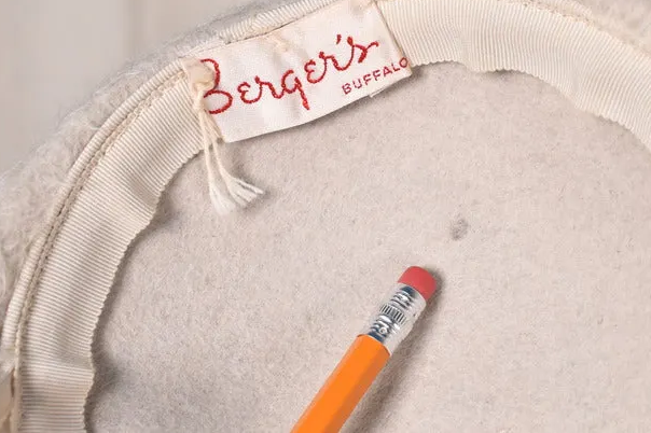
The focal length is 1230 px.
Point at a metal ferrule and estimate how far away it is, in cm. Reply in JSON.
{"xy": [396, 316], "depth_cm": 23.7}
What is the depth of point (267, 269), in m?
0.242
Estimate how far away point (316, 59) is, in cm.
22.5
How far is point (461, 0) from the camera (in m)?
0.214
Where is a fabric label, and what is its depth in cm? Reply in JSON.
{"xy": [302, 69], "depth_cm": 22.6}
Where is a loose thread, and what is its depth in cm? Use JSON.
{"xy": [210, 143], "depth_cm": 22.7}
